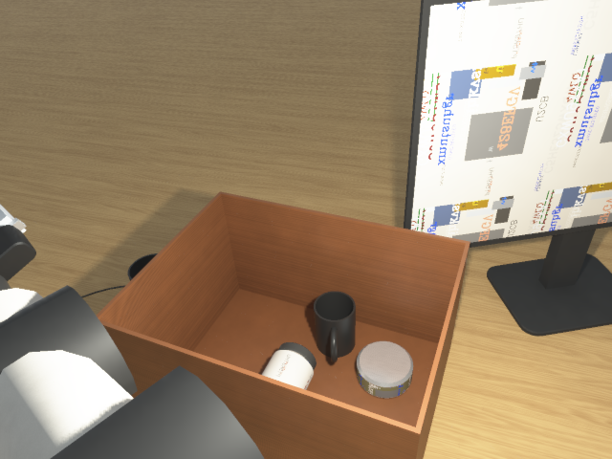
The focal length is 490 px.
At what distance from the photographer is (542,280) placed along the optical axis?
0.88 m

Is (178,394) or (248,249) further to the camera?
(248,249)

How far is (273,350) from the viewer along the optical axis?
0.81 meters

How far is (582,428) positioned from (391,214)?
0.56m

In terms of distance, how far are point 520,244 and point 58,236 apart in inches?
39.43

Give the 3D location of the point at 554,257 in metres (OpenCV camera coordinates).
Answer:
(0.425, 0.048, 0.837)

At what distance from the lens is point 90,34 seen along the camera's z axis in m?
2.45

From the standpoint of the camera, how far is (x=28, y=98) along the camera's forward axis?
1808 millimetres

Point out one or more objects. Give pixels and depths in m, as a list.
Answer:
- mug (335, 330): 0.741 m
- can (384, 369): 0.728 m

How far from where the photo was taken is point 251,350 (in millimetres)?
815

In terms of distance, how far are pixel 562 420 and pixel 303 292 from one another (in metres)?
0.43

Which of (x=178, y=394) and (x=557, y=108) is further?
(x=557, y=108)

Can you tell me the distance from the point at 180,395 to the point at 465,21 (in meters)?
0.51

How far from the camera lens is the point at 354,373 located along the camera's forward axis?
767 mm

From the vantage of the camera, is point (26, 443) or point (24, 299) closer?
point (26, 443)

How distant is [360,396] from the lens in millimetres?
734

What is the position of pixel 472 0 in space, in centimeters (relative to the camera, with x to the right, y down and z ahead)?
(18.6, -25.5, 54.4)

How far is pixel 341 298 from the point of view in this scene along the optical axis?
795mm
